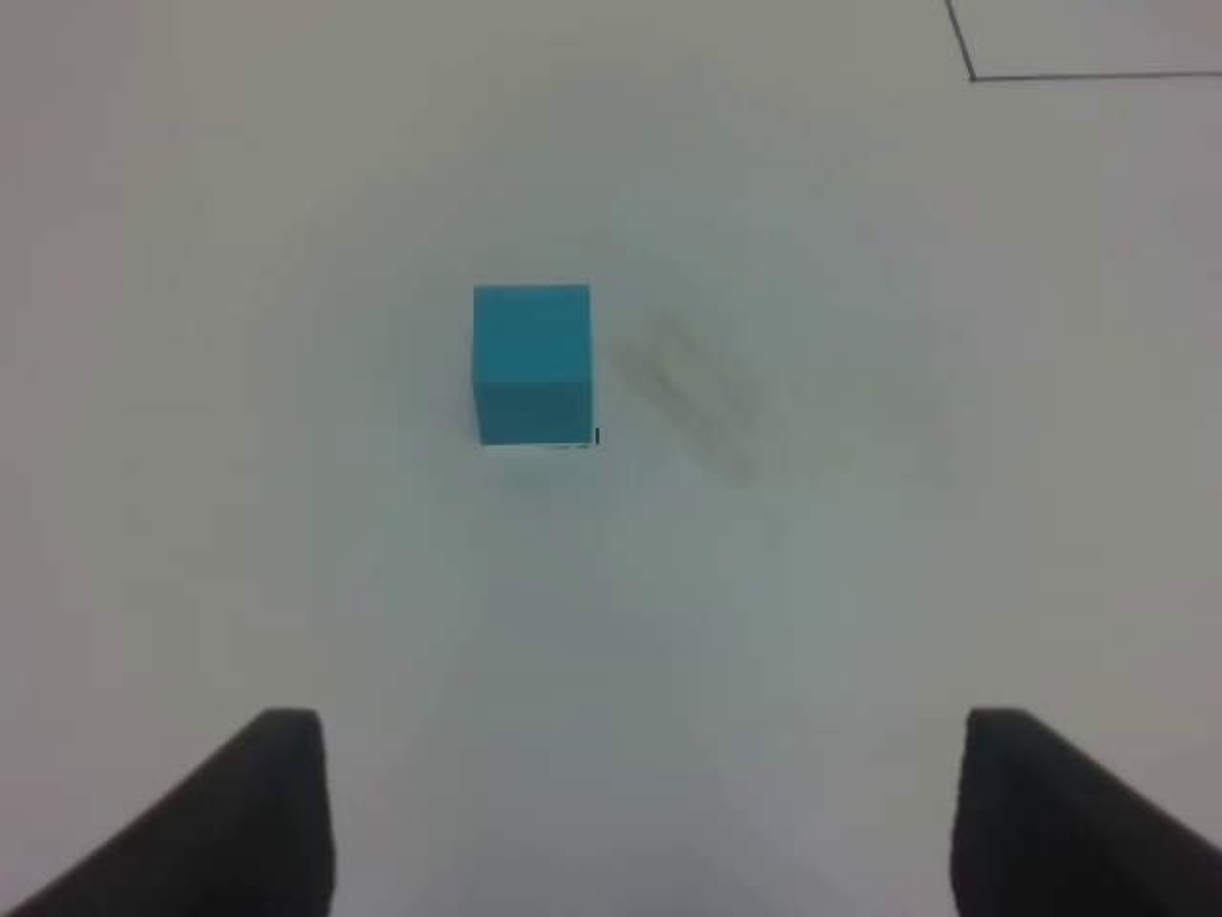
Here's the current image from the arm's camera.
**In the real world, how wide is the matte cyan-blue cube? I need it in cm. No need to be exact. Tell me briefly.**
For the matte cyan-blue cube, the width is 4cm.

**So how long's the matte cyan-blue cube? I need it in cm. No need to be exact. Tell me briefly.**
The longest visible dimension of the matte cyan-blue cube is 6cm.

